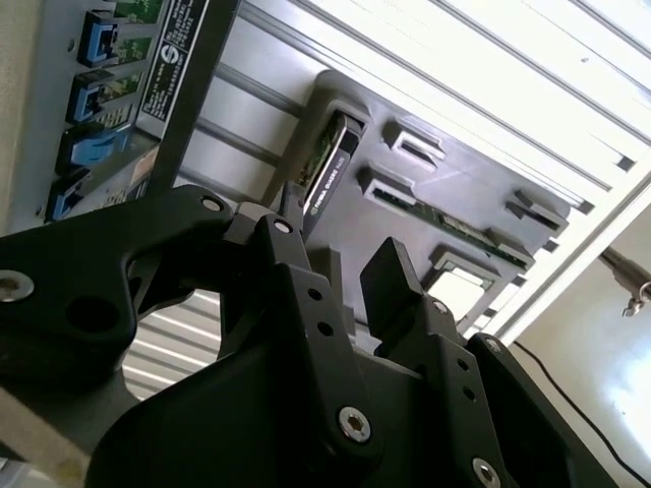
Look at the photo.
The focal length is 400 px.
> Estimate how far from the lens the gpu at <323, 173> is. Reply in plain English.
It's roughly 216 millimetres from the lens.
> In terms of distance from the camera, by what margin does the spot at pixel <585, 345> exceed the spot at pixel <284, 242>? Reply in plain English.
My estimate is 1435 millimetres.
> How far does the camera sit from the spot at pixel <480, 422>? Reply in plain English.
About 76 millimetres from the camera.
